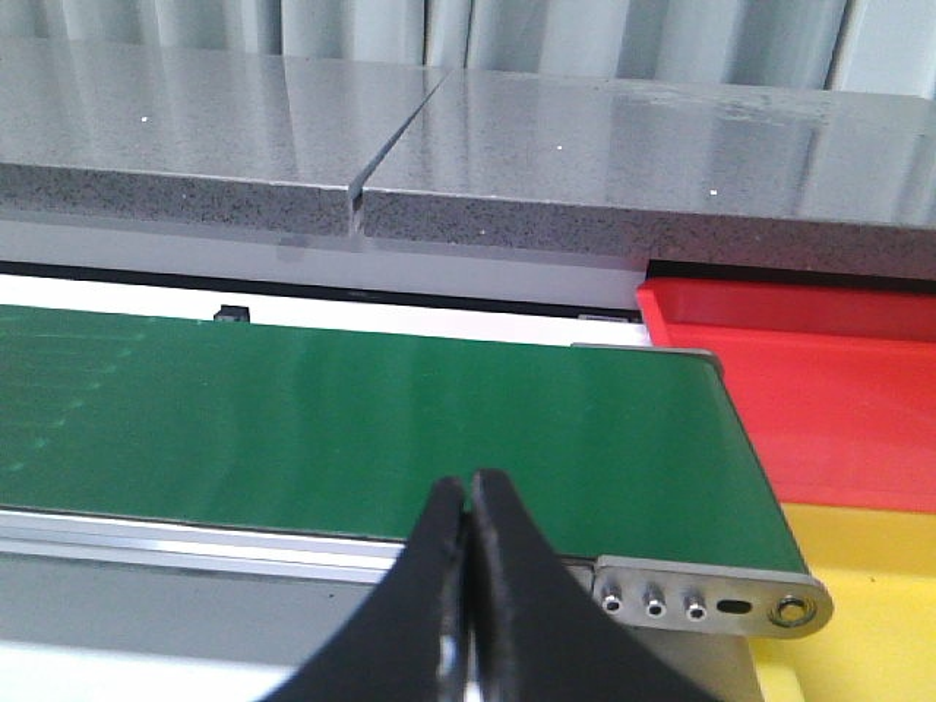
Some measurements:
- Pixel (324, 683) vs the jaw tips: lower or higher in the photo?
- lower
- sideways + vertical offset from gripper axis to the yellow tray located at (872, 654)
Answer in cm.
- right 16.8 cm, down 16.2 cm
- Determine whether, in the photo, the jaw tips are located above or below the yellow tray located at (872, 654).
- above
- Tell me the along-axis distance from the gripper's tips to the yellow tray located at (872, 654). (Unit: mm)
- 141 mm
